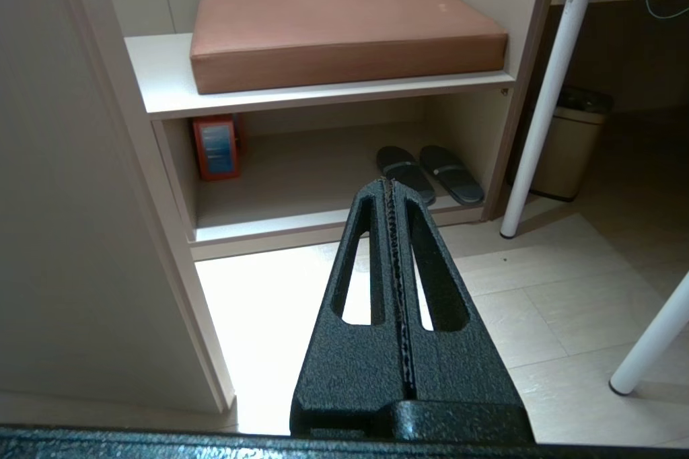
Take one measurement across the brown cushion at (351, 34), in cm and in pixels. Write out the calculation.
Physical span ≈ 69.0 cm
Endpoints: (191, 46), (496, 24)
Apparent span = √((496 − 191)² + (46 − 24)²) = 306 px
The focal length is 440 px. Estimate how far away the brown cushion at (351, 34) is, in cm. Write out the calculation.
Distance = focal length × physical span / apparent span = 440 × 69.0 / 306 = 99.2 cm
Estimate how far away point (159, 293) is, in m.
0.602
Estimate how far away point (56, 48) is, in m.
0.393
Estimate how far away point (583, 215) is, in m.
1.287
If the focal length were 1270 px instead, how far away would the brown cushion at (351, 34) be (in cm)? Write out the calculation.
Distance = focal length × physical span / apparent span = 1270 × 69.0 / 306 = 286.4 cm
